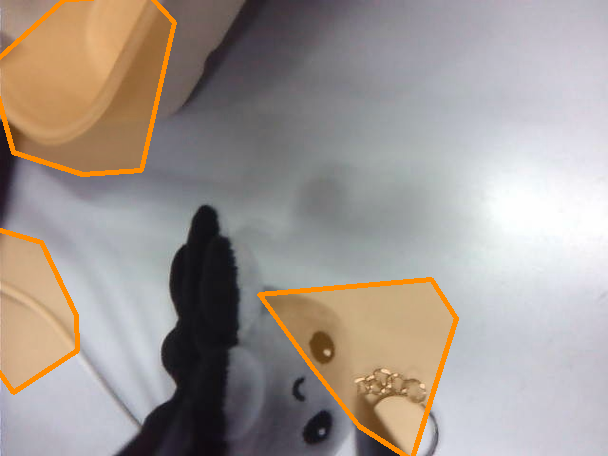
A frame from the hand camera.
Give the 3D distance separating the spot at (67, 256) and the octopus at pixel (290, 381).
Approximately 13.1 centimeters
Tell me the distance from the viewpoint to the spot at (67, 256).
Approximately 19.0 centimeters
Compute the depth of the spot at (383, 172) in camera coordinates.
Approximately 16.8 centimeters
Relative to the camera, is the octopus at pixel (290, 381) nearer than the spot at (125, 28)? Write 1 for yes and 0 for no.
1
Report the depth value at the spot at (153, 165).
Approximately 19.0 centimeters
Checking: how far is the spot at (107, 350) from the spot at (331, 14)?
Approximately 16.9 centimeters
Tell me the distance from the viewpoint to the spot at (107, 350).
Approximately 17.8 centimeters
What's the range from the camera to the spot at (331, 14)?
Approximately 18.7 centimeters
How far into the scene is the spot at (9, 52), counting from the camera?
Approximately 17.3 centimeters
